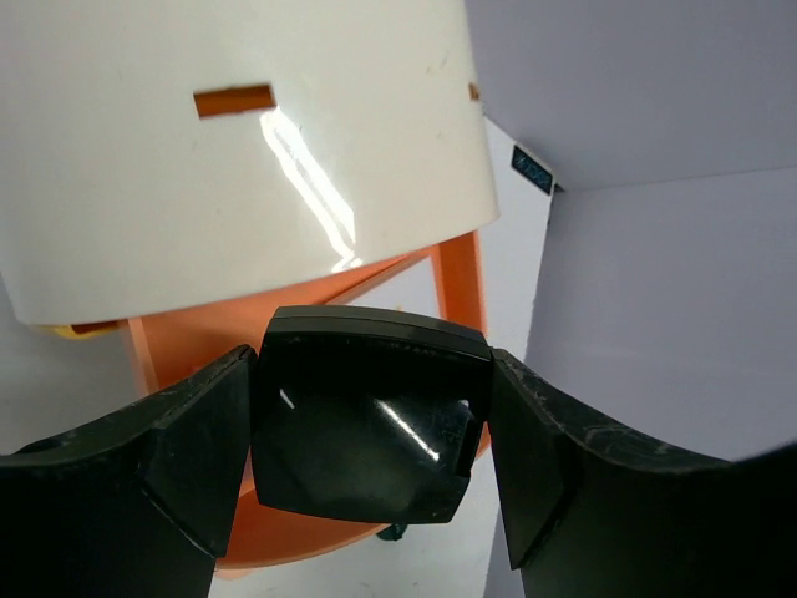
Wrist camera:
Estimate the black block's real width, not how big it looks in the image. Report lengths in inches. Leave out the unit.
2.6
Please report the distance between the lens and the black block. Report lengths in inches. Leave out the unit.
5.6
